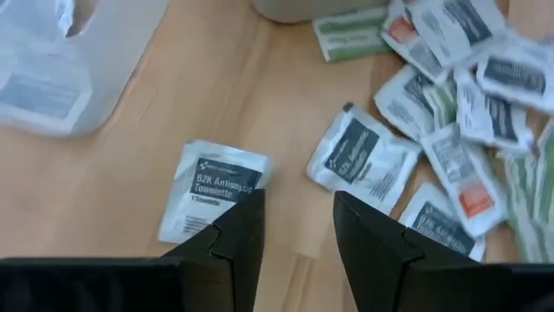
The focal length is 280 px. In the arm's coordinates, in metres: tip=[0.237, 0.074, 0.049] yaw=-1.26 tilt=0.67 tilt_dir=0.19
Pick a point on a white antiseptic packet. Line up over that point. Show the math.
White antiseptic packet: at (208, 187)
Spot straight below the gripper: (289, 221)
Offset right in the image ~ -0.046 m
Offset up in the image ~ 0.018 m
Image right, in the arm's axes = (cos(yaw), sin(yaw)) = (cos(-1.26), sin(-1.26)) = (0.306, -0.952)
Image up, in the arm's axes = (-sin(yaw), cos(yaw)) = (0.952, 0.306)
Move = offset right * image right + offset up * image up = -0.046 * (0.306, -0.952) + 0.018 * (0.952, 0.306) = (0.003, 0.049) m
Goal = tip + move = (0.237, 0.074) + (0.003, 0.049) = (0.240, 0.123) m
Distance to move = sqrt(0.003**2 + 0.049**2) = 0.049 m
Lined up before the move (within 0.02 m)? 0.049 >= 0.02, so no
